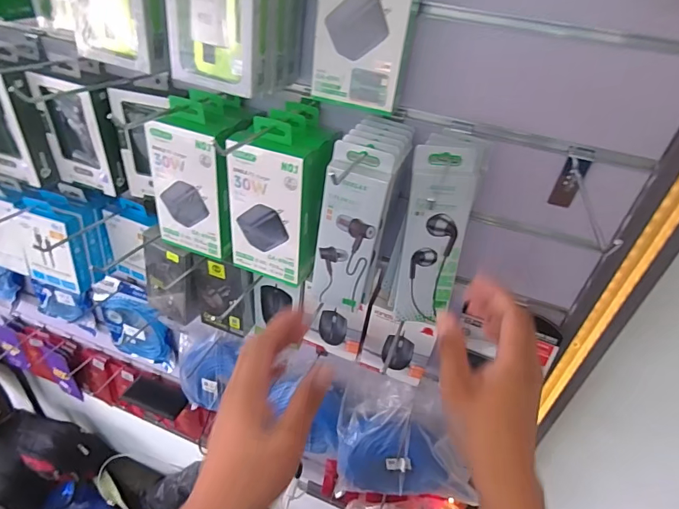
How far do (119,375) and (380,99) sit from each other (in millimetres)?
942

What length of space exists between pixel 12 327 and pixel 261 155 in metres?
1.057

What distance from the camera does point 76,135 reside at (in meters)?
0.583

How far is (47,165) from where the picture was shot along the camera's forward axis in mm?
613

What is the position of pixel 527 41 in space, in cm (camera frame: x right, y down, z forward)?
(20.7, -23.5, 46.5)

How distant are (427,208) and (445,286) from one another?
9.7 centimetres

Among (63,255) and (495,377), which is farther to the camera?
(63,255)

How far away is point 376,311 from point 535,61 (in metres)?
0.356

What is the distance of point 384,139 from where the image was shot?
42.6 centimetres

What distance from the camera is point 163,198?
51.5 cm

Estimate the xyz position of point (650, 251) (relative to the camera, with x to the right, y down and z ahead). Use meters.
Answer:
(0.344, -0.003, 0.465)

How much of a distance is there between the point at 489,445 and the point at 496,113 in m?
0.386

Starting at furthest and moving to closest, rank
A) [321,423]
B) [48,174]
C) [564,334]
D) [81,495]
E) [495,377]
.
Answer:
[81,495] > [321,423] > [48,174] > [564,334] > [495,377]

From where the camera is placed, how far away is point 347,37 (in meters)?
0.403

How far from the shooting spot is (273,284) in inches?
24.16

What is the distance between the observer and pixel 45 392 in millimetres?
1381

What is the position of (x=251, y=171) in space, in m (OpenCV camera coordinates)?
(-0.093, -0.088, 0.445)

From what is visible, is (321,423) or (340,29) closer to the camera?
(340,29)

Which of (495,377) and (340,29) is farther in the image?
(340,29)

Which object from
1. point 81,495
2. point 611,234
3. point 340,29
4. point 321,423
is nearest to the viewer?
point 340,29

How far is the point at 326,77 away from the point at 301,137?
64mm

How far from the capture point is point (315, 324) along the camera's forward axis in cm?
64.5

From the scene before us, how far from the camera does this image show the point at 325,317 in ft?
2.045
